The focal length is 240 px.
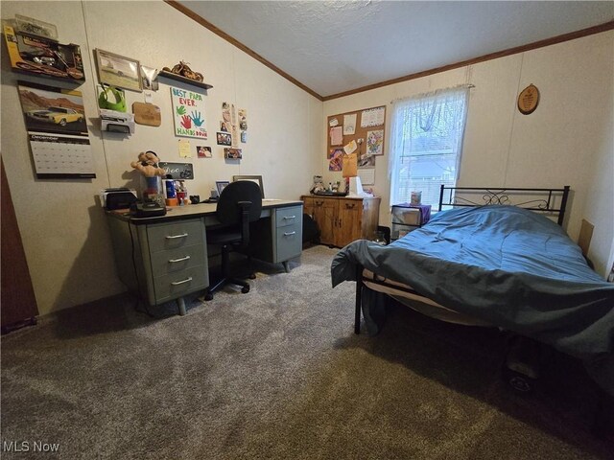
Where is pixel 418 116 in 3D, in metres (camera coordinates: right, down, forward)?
(1.43, -1.46, 3.10)

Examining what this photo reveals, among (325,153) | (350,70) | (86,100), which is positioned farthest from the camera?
(325,153)

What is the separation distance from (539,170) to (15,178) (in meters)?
4.40

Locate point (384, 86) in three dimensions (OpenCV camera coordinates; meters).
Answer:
(1.06, -1.97, 3.32)

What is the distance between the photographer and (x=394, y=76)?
10.3ft

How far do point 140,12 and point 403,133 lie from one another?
3006 millimetres

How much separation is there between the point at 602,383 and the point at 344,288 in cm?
157

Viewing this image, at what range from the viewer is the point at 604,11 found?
76.1 inches

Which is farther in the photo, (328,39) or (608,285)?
(328,39)

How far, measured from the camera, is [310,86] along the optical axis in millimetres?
3621

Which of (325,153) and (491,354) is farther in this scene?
(325,153)

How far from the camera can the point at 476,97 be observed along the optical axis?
271 centimetres

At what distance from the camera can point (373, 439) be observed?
0.95 m

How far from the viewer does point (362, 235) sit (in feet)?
10.9

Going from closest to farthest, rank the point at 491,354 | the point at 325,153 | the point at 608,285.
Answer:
1. the point at 608,285
2. the point at 491,354
3. the point at 325,153

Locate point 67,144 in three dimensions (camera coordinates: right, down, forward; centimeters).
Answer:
(-176, -63, 178)

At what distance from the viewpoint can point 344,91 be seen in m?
3.67

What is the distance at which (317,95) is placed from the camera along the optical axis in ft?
12.6

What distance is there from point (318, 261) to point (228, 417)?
82.6 inches

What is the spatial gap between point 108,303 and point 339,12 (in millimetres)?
3238

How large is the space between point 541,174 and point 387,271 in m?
2.38

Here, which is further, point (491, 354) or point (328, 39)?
point (328, 39)

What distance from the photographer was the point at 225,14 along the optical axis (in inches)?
91.4
